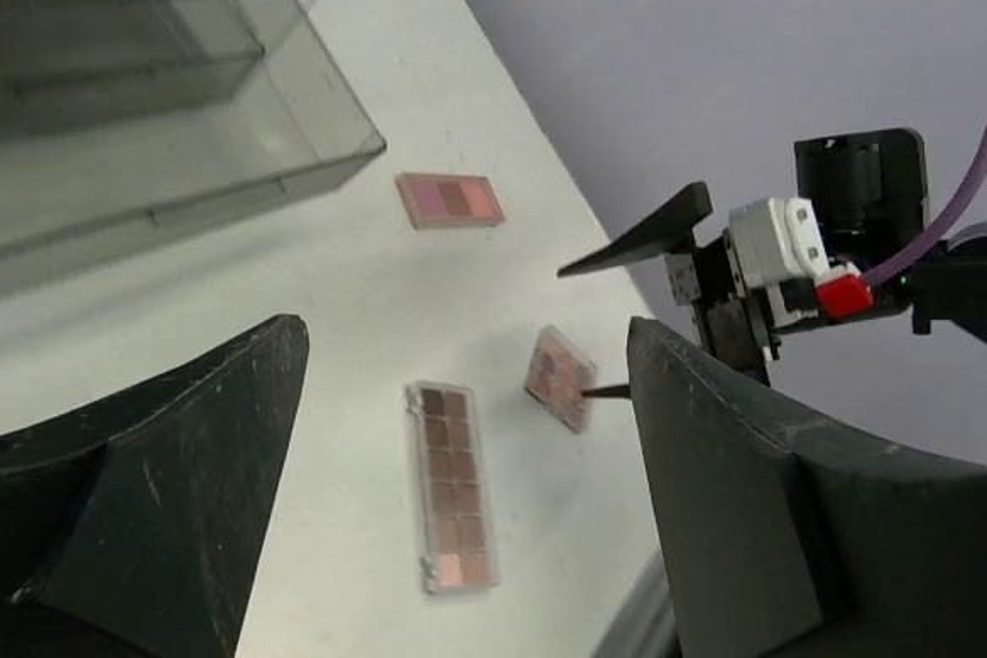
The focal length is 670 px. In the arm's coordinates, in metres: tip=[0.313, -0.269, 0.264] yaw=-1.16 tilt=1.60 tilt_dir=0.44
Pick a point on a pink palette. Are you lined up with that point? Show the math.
Pink palette: at (438, 200)
Where the gripper would land, going straight down: (109, 574)
Gap right in the image: about 0.142 m
Gap up in the image: about 0.319 m
Image right, in the arm's axes = (cos(yaw), sin(yaw)) = (cos(-1.16), sin(-1.16)) = (0.399, -0.917)
Image up, in the arm's axes = (-sin(yaw), cos(yaw)) = (0.917, 0.399)
Move = gap right * image right + gap up * image up = 0.142 * (0.399, -0.917) + 0.319 * (0.917, 0.399) = (0.349, -0.003) m
New position = tip + move = (0.313, -0.269) + (0.349, -0.003) = (0.662, -0.272) m
Distance to move = sqrt(0.349^2 + (-0.003)^2) = 0.349 m
Lined up (within 0.02 m)? 0.349 >= 0.02, so no
